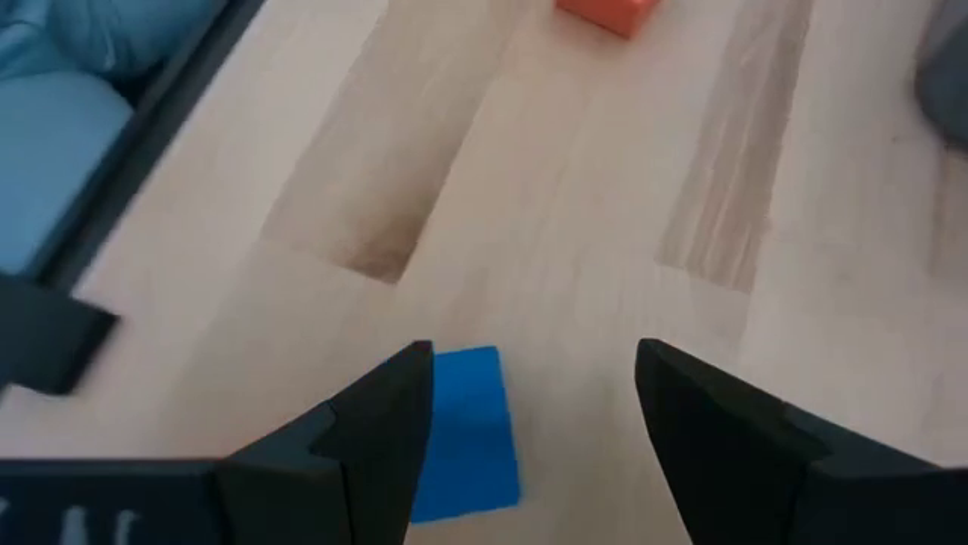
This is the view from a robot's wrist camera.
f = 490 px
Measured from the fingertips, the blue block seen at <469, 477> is 0.037m away.
